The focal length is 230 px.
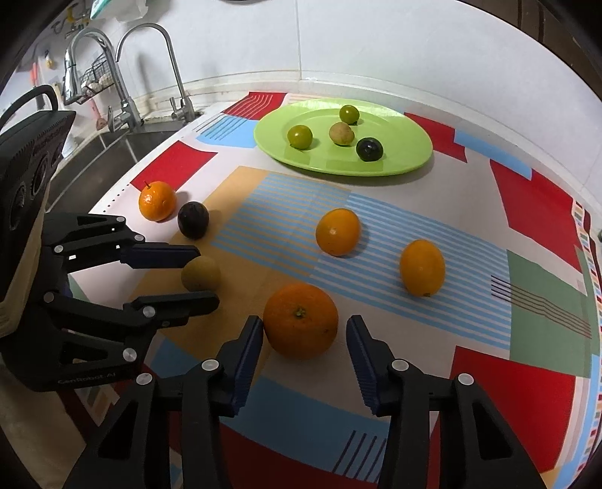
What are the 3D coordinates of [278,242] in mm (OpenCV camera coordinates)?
(-19, -12, 174)

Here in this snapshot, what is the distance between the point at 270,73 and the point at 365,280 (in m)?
0.42

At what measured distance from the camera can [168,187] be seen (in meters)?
0.18

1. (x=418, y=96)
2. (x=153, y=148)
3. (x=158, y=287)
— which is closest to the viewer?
(x=158, y=287)

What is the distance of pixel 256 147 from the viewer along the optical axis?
0.841ft

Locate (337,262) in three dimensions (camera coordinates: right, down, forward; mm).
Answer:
(23, 2, 162)

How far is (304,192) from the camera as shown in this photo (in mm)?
204

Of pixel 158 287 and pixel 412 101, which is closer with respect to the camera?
pixel 158 287

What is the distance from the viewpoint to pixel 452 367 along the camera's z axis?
11.5cm

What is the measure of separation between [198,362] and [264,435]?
6.1 cm

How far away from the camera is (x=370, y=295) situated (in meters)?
0.15

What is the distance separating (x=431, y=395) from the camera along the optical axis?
60 mm

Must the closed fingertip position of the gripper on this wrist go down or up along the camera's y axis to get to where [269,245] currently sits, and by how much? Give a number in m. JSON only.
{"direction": "up", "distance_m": 0.047}

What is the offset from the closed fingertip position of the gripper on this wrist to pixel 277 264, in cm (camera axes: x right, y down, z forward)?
(-2.0, -3.3, 3.4)

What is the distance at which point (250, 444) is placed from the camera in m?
0.10

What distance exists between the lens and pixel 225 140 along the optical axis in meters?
0.28

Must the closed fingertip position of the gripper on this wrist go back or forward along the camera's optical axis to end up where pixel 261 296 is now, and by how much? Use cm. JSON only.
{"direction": "forward", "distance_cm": 2.1}

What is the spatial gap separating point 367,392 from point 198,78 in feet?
2.04

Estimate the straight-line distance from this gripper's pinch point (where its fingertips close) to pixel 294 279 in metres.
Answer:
0.04

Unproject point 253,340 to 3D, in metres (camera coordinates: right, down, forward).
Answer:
(-0.022, 0.035, 0.094)

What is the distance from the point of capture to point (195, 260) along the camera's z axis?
14.2 cm

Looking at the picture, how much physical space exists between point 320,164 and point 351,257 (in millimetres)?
99

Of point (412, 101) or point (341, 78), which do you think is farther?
point (341, 78)

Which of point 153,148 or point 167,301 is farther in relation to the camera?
point 153,148

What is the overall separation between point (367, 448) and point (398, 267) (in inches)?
4.83

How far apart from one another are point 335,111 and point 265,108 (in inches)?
4.99

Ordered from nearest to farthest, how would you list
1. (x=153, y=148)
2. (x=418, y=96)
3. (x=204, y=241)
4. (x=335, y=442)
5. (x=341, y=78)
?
1. (x=335, y=442)
2. (x=204, y=241)
3. (x=418, y=96)
4. (x=341, y=78)
5. (x=153, y=148)
